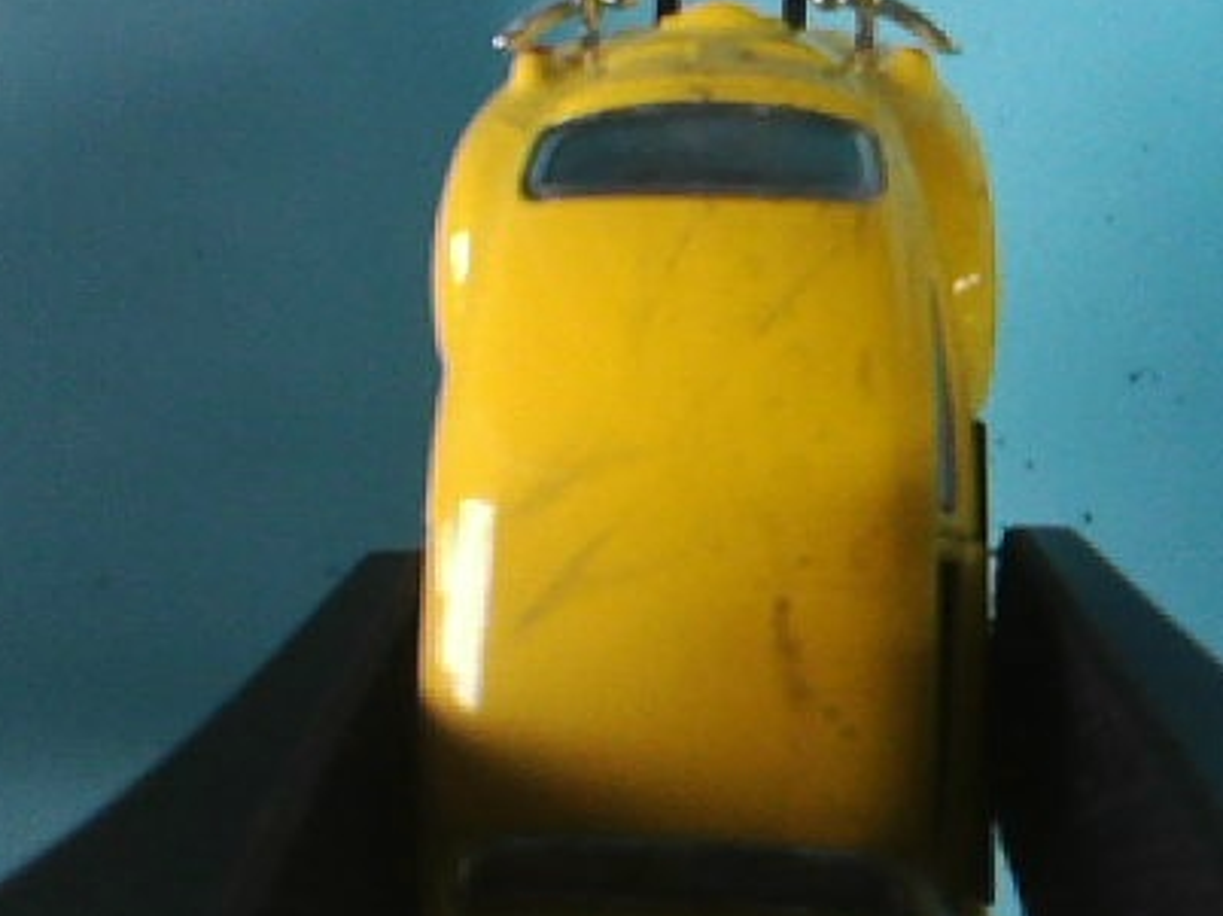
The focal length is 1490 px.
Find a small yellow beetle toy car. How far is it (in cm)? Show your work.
Pixel: (707, 619)
Opposite edges: (427, 511), (984, 511)
Apparent size = 984 - 427 = 557 px
Physical size: about 3.7 cm
Distance from the camera = focal length * physical size / apparent size = 1490 * 3.7 / 557 = 9.9 cm
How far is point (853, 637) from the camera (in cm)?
9.2
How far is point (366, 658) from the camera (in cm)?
9.6
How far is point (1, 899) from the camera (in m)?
0.07
